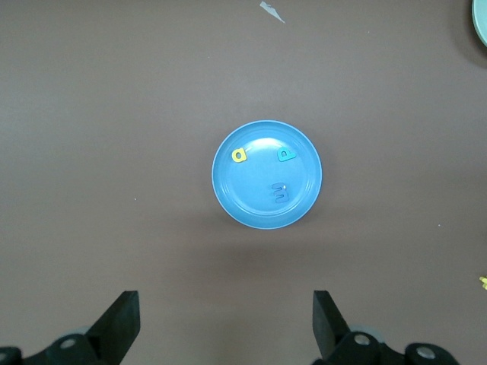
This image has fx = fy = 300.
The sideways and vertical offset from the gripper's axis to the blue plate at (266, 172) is 4.8 centimetres right and 5.2 centimetres up.
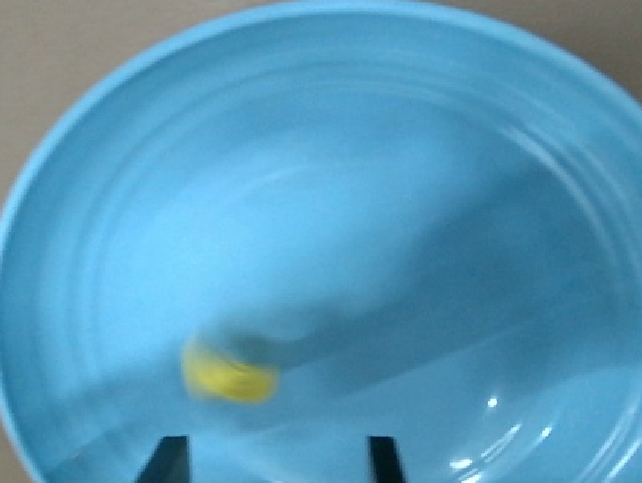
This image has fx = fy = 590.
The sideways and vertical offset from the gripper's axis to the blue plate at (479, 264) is 5.6 centimetres right and 5.7 centimetres up.
